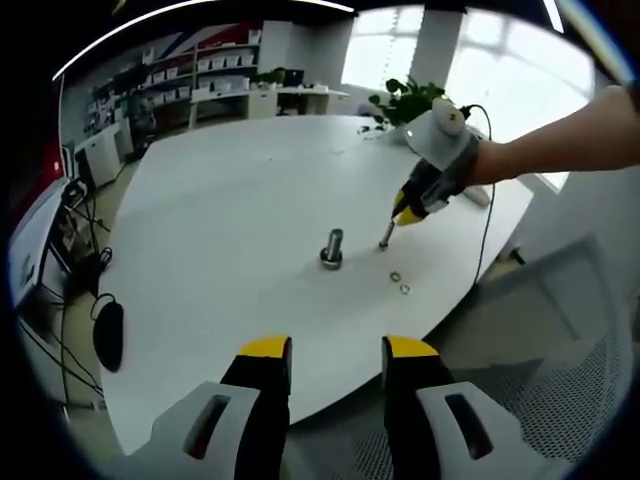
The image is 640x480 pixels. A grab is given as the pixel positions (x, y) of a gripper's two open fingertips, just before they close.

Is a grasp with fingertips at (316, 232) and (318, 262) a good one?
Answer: No

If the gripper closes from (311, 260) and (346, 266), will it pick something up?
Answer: No

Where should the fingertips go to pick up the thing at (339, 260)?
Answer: [[321, 244], [344, 252]]

